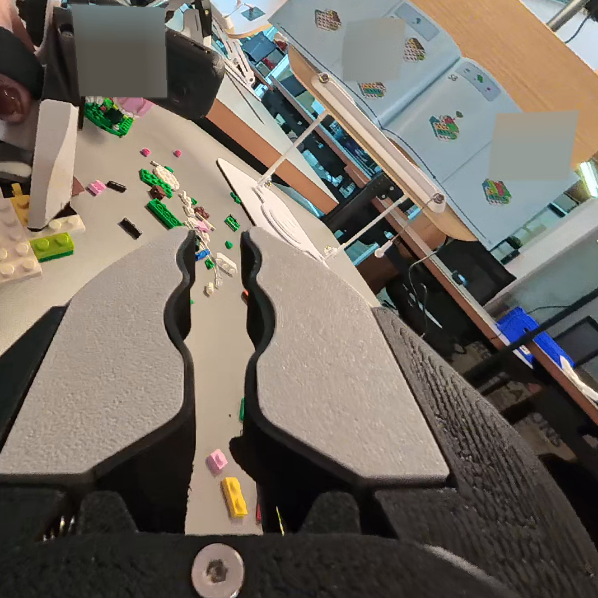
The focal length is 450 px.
Q: How far apart, point to point, are the lime brick near <52, 246> and the build near <10, 246>?
A: Around 1.6 cm
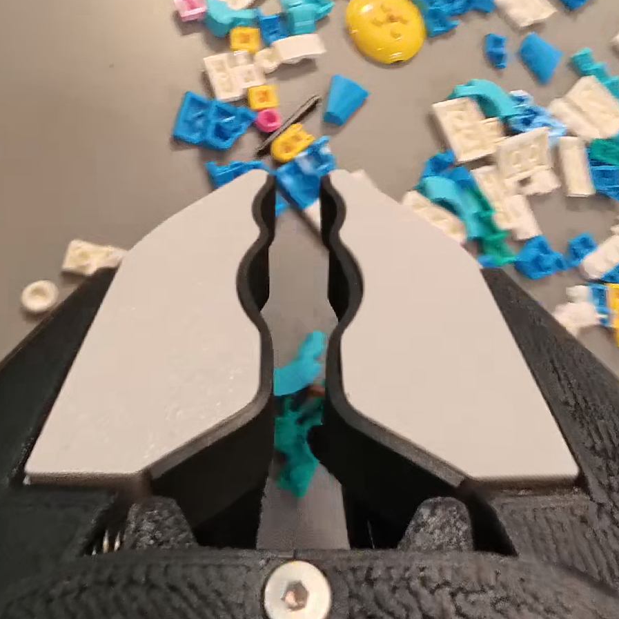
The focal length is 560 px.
Q: How far apart, point to point, are the blue brick near <306, 165> and the point at <552, 524>?
A: Around 13.8 cm
